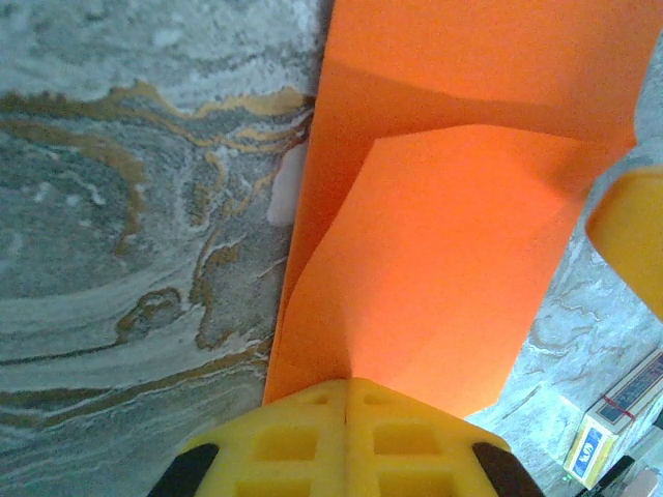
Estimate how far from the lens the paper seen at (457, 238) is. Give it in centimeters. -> 8.3
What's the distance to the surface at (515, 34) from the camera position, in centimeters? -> 6.9
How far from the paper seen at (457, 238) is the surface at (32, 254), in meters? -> 0.070
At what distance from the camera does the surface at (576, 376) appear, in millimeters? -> 196
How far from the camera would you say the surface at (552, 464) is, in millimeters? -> 252
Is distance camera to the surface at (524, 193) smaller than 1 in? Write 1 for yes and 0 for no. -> 0
